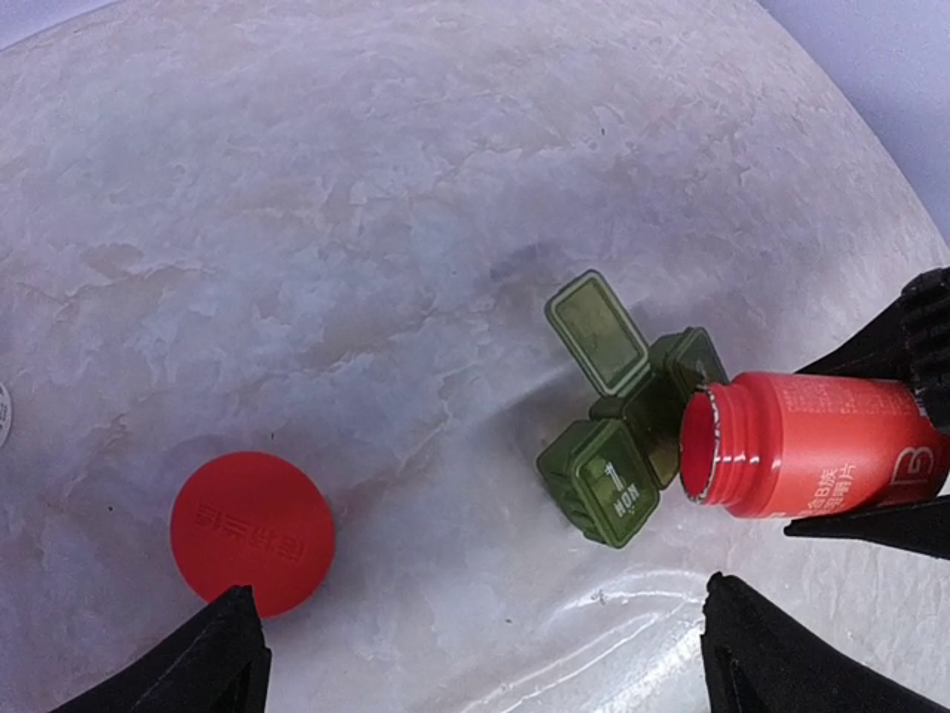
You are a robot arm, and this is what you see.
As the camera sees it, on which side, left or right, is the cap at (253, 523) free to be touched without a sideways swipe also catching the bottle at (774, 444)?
left
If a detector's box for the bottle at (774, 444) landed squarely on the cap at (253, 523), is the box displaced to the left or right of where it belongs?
left
